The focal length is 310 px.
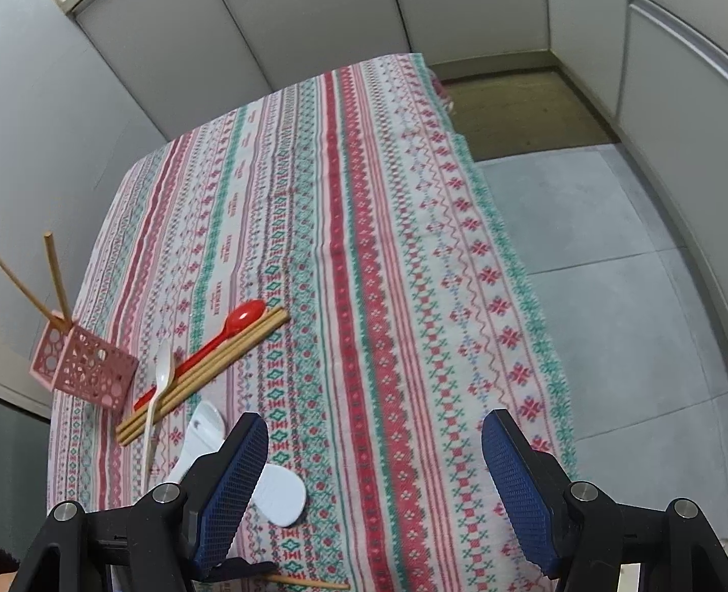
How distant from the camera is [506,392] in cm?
22.1

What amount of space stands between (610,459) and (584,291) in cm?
28.0

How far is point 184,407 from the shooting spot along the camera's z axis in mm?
298

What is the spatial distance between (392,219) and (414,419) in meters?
0.18

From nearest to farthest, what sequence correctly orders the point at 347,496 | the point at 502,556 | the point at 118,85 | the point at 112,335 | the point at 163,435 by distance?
1. the point at 502,556
2. the point at 347,496
3. the point at 163,435
4. the point at 112,335
5. the point at 118,85

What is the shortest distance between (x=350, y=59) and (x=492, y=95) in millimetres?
395

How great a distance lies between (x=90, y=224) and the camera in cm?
65.2

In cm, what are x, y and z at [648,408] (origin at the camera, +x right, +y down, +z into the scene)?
(43.7, 16.9, 40.0)

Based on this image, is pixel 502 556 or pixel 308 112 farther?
pixel 308 112

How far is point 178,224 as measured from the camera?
43.9cm

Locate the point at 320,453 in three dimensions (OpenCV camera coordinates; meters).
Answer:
(-0.033, 0.117, 0.247)

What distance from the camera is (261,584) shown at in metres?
0.20

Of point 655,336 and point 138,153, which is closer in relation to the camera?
point 655,336

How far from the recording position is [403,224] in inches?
12.40

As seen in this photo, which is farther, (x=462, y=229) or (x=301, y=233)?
(x=301, y=233)

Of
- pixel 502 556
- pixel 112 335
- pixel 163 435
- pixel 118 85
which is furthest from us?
pixel 118 85

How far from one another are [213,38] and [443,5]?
0.60 metres

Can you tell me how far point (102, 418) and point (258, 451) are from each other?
364mm

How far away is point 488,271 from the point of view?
0.27 m

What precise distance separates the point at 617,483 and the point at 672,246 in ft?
1.46

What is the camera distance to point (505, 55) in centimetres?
78.3

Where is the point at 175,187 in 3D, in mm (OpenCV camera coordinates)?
(-296, -171, 486)

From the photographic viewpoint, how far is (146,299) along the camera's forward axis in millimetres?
386
